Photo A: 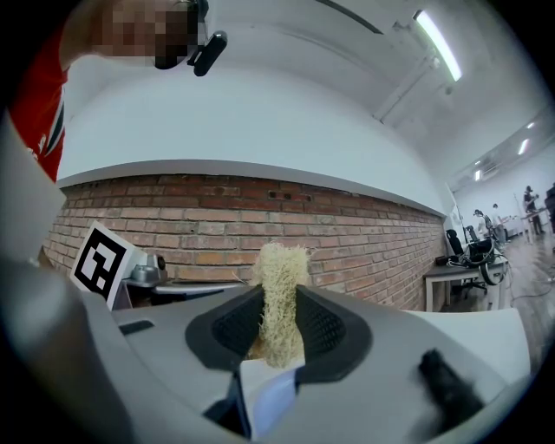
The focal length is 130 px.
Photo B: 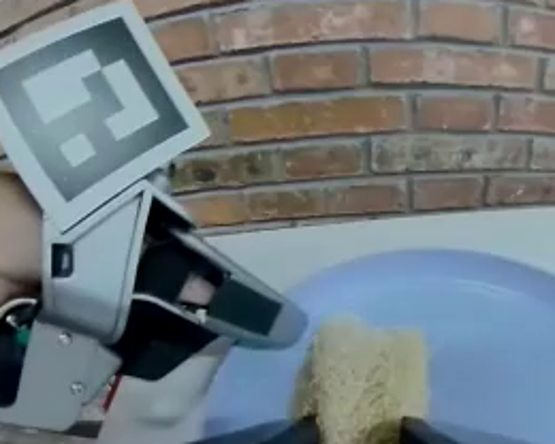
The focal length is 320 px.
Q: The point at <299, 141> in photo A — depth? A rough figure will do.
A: 58 centimetres
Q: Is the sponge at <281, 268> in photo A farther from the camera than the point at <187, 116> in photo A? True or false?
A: false
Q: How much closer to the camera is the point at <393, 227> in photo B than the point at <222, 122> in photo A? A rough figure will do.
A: 18 centimetres
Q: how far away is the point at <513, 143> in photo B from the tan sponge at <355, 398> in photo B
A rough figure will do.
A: 45 centimetres
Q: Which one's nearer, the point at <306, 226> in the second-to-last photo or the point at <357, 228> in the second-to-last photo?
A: the point at <306, 226> in the second-to-last photo
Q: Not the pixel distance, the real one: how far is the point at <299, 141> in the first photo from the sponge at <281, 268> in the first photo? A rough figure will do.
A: 65 centimetres
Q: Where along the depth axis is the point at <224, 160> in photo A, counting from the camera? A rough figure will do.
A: 44 centimetres
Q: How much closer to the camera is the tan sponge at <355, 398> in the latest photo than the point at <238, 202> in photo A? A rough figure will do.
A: 46 centimetres
